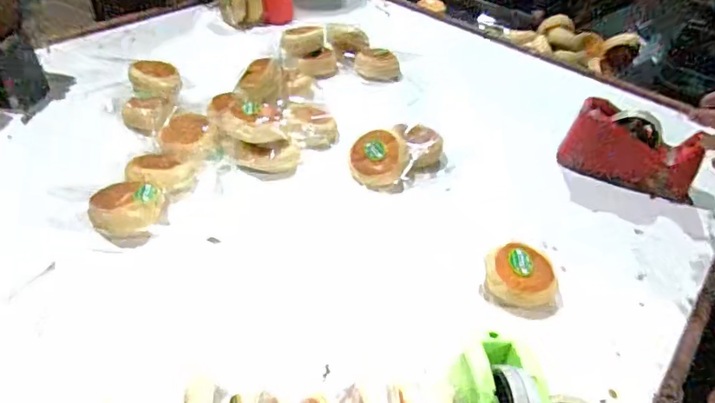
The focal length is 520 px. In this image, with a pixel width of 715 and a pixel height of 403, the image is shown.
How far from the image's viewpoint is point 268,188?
2.540 feet

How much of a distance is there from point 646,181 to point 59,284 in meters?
0.87

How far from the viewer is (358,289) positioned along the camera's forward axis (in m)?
0.68

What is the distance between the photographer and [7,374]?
0.52 metres

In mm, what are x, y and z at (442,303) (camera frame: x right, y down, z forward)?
(109, 130, 667)

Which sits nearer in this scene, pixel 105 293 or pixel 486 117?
pixel 105 293

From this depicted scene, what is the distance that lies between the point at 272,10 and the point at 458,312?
0.85 metres

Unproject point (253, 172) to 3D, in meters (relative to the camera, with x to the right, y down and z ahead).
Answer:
(-0.155, -0.044, 0.786)

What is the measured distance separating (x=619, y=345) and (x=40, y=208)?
2.468 ft

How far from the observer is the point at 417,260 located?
71.8 cm

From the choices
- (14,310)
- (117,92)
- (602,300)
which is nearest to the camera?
(14,310)

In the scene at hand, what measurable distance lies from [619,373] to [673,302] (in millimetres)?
157

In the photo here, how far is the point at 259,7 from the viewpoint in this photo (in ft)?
3.85

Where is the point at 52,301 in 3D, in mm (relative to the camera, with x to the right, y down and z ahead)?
(-342, 112, 588)

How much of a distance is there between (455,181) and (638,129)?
0.31 metres

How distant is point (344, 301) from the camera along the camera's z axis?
0.66 m

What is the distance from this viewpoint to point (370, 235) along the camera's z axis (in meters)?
0.74

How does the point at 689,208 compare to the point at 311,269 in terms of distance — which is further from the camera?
the point at 689,208

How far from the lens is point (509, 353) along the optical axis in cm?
49.9

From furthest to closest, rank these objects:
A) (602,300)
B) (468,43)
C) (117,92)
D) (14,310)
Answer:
(468,43)
(117,92)
(602,300)
(14,310)

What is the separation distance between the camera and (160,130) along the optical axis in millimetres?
824

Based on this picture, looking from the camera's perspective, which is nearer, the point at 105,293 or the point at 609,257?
the point at 105,293

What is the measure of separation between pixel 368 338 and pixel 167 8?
1.01m
